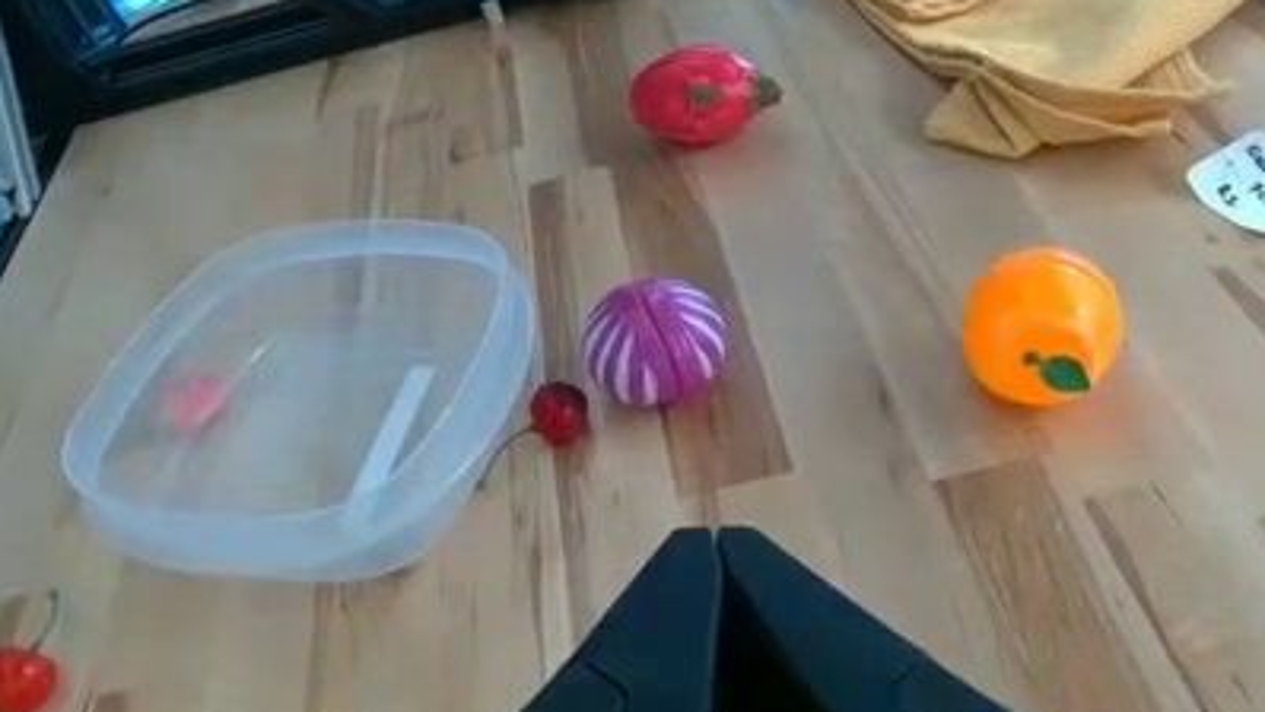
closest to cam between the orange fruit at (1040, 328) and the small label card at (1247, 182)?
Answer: The orange fruit, it seems.
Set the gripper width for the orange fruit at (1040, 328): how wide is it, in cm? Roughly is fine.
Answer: About 5 cm, judging by the image.
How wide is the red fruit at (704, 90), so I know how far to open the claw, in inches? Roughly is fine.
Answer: 2 in or so.
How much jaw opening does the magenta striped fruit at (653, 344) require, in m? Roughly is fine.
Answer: About 0.05 m across.
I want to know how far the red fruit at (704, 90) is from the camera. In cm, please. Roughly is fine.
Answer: 52 cm or so.
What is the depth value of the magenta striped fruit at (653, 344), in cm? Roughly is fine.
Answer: It's about 40 cm away.
